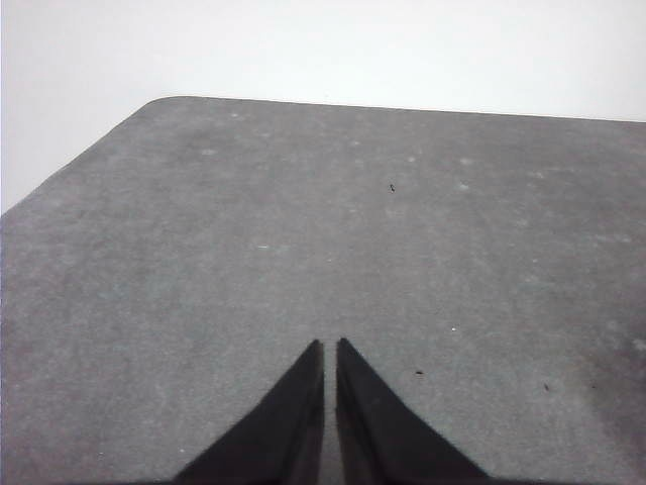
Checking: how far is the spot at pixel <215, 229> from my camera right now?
39 cm.
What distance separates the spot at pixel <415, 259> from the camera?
37 cm.
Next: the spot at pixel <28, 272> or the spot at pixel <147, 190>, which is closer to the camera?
The spot at pixel <28, 272>.
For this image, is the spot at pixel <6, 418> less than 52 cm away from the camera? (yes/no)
Yes.
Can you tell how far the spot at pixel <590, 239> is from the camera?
40 cm.
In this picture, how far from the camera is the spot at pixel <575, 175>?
52 cm.
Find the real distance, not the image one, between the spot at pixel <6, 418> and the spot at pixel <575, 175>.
55 cm.
